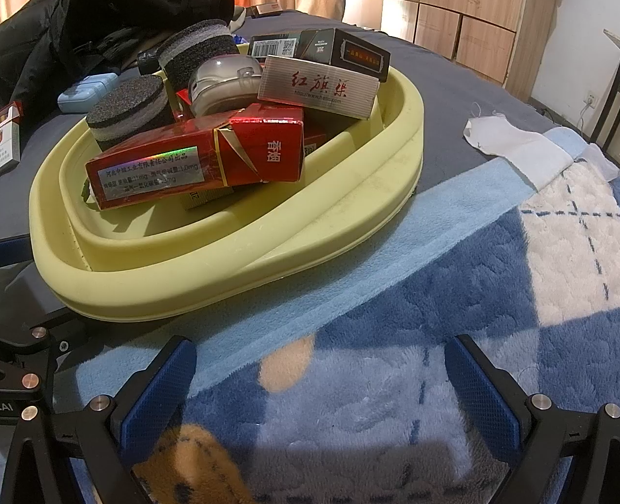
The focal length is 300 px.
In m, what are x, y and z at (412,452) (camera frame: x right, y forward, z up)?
(0.033, 0.083, -0.067)

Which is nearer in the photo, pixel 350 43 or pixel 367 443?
pixel 367 443

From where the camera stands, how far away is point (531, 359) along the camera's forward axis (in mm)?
99

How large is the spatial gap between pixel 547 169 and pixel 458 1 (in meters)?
1.902

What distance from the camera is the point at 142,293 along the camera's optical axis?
90 millimetres

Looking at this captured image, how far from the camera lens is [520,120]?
9.64 inches

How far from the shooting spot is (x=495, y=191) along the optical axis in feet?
0.532

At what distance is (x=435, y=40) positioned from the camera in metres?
1.548

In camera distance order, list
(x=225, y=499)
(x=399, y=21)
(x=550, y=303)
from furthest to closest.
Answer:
(x=399, y=21) > (x=550, y=303) > (x=225, y=499)

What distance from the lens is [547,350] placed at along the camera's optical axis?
100 millimetres

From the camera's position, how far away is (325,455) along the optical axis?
0.084 metres

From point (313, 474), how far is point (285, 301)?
0.218 ft

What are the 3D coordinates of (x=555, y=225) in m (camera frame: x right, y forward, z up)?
(0.152, 0.146, 0.015)

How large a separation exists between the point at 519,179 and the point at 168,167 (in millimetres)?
210

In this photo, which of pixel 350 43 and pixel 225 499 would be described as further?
pixel 350 43

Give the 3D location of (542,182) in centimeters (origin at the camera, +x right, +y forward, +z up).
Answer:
(16.3, 16.7, 4.8)

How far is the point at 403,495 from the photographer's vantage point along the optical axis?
0.240 feet

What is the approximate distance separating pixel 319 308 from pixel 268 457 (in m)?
0.059

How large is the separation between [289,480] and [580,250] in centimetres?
19.3

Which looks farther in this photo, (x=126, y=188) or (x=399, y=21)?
(x=399, y=21)

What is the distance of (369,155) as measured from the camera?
0.403 ft

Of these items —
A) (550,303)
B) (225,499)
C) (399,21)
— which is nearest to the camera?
(225,499)
